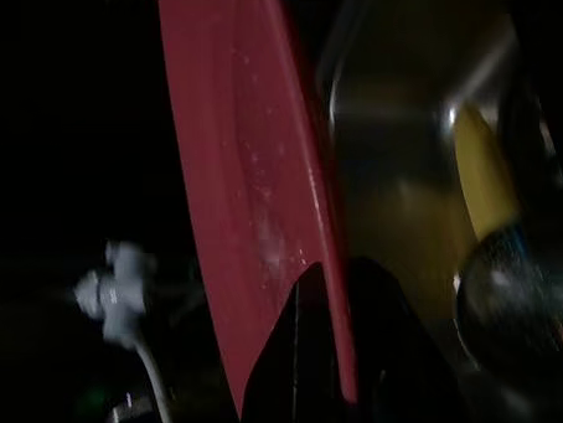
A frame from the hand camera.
- far object the point at [346, 278] vs the point at [233, 302]: The point at [233, 302].
- farther one between the point at [460, 134] and the point at [222, 310]: The point at [460, 134].
- the point at [381, 51] z-depth: 52.8 cm.
- camera-to-point at [234, 175] distance: 20.6 cm.
